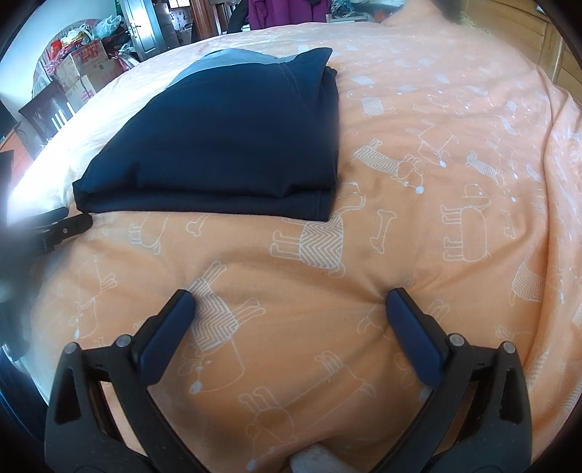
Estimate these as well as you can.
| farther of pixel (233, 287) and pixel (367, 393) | pixel (233, 287) |
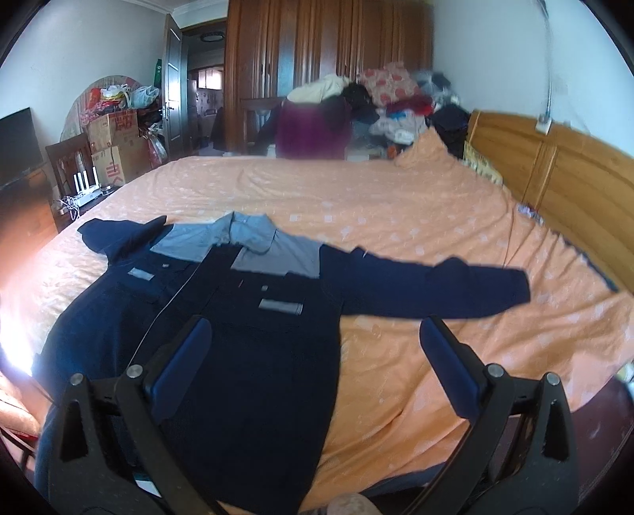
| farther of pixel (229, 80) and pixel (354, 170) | pixel (229, 80) |
